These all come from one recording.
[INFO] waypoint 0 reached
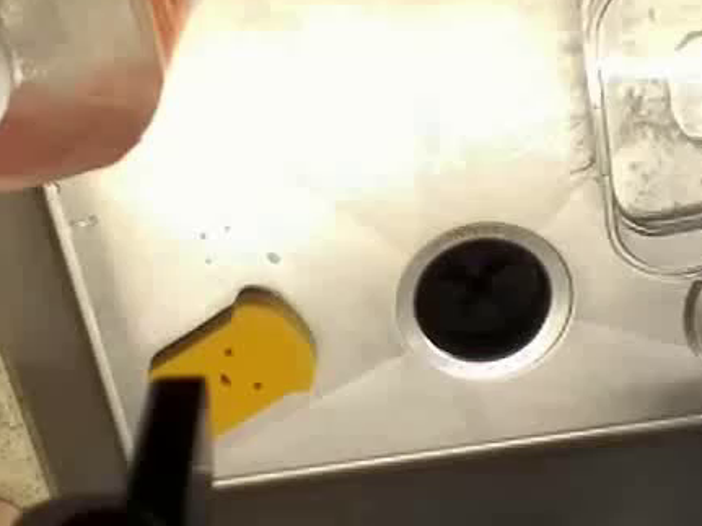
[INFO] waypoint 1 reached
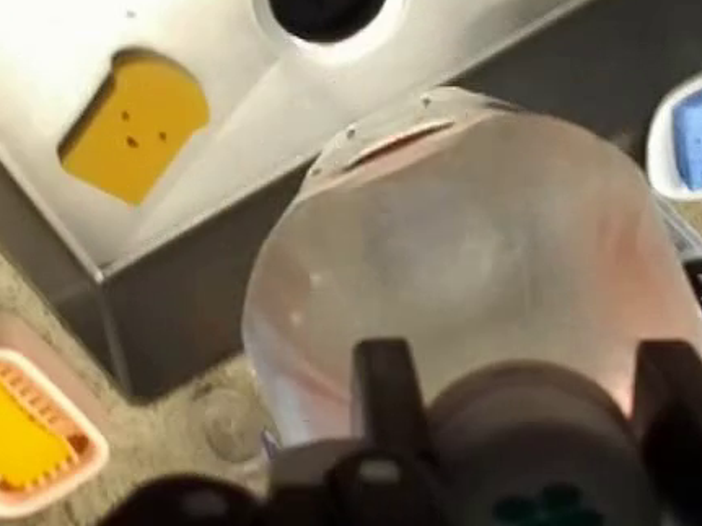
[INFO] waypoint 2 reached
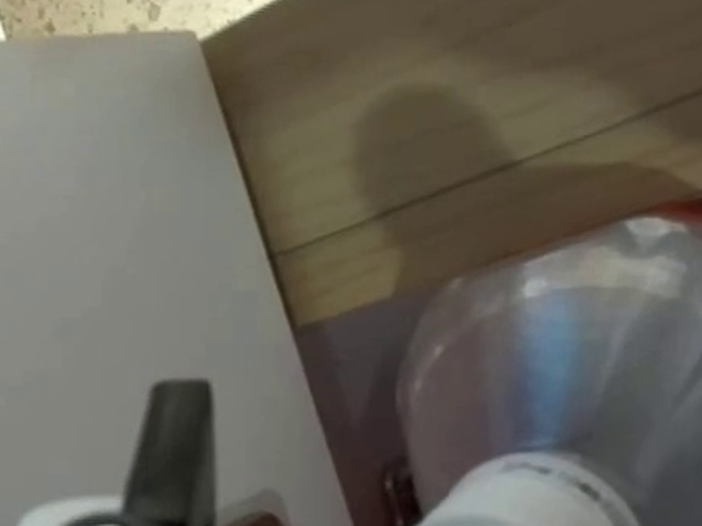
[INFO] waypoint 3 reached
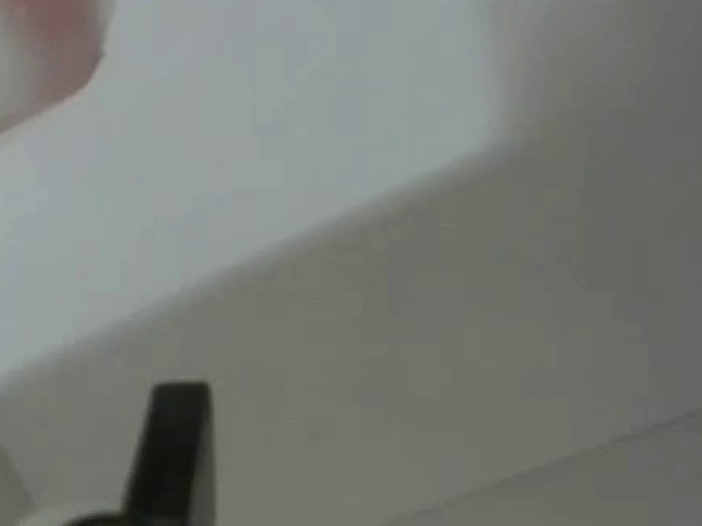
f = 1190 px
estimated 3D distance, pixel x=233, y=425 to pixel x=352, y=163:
12 centimeters.
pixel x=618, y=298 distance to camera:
44 centimeters.
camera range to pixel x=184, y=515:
12 centimeters.
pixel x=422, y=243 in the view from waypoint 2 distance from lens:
24 centimeters.
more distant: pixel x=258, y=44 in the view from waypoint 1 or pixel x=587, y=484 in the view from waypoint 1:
Pixel x=258, y=44 in the view from waypoint 1.
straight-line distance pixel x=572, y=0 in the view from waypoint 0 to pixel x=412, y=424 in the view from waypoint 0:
30 centimeters.
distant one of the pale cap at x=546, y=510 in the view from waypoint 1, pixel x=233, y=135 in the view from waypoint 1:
Pixel x=233, y=135 in the view from waypoint 1.
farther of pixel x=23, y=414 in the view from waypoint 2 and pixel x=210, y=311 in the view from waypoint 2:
Pixel x=210, y=311 in the view from waypoint 2.
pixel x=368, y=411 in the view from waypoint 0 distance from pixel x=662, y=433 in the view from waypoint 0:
20 centimeters.
